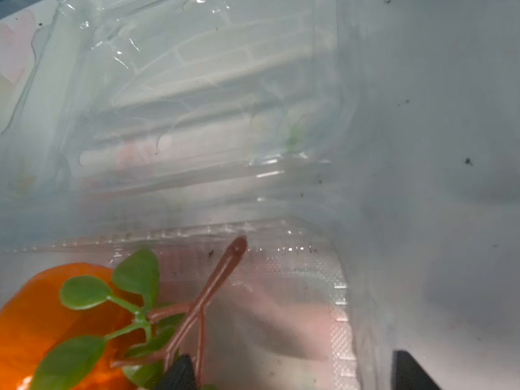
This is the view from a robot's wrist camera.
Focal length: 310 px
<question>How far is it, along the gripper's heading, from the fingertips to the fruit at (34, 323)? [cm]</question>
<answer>2.1 cm.</answer>
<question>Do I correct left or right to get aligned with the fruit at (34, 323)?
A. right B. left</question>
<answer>B</answer>
